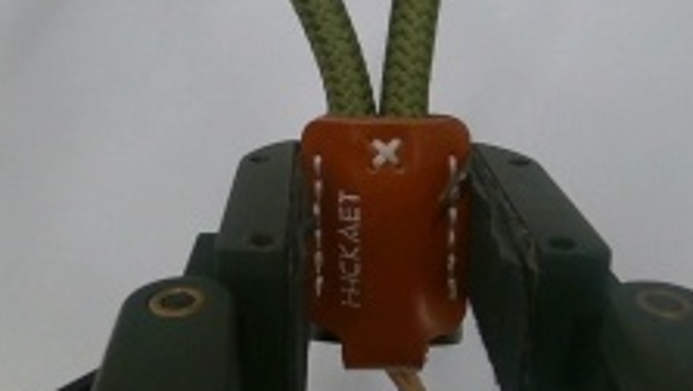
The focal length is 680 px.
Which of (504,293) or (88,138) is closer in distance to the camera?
(504,293)

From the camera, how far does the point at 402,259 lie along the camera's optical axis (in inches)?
3.66

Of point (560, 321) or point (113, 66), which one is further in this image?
point (113, 66)

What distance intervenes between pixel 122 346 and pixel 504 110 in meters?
0.164

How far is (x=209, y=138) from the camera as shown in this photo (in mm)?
202

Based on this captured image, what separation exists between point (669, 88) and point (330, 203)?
0.164 m

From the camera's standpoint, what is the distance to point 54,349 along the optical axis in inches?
7.57

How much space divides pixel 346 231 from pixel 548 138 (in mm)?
134

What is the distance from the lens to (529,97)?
8.29 inches

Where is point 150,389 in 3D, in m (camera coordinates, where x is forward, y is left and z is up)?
(0.062, 0.018, -0.018)

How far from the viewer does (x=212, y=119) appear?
0.203 m

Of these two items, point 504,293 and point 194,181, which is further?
point 194,181

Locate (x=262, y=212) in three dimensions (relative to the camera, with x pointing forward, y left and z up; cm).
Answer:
(8.4, 1.1, -0.2)

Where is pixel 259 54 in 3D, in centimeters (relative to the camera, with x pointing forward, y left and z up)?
(20.6, 2.7, 4.3)

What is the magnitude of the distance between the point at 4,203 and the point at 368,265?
0.480 ft

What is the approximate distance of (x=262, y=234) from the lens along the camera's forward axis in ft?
0.262

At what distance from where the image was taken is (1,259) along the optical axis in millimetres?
194

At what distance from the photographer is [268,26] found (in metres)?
0.208

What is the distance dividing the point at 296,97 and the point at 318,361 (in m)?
0.079

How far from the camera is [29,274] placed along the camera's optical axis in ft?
0.638
